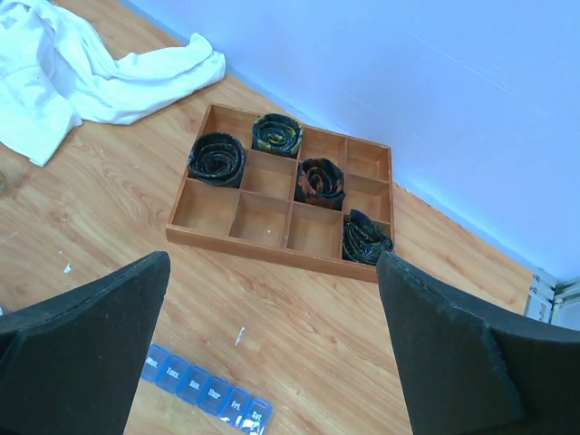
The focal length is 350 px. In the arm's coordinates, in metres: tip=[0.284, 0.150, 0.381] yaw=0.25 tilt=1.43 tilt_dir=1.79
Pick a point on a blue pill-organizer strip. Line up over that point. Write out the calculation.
Blue pill-organizer strip: at (208, 391)
Where the gripper would land: (217, 377)
Offset right in the image ≈ -0.010 m
Offset up in the image ≈ -0.019 m
Image right, in the arm's axes = (cos(yaw), sin(yaw)) = (cos(0.25), sin(0.25)) = (0.969, 0.247)
Image up, in the arm's axes = (-sin(yaw), cos(yaw)) = (-0.247, 0.969)
Move = offset right × image right + offset up × image up = -0.010 × (0.969, 0.247) + (-0.019) × (-0.247, 0.969) = (-0.005, -0.021) m
New position = tip + move = (0.284, 0.150) + (-0.005, -0.021) = (0.279, 0.129) m
Distance to move = √((-0.005)² + (-0.021)²) = 0.022 m
Lined up before the move (within 0.02 m)? 0.022 ≥ 0.02, so no
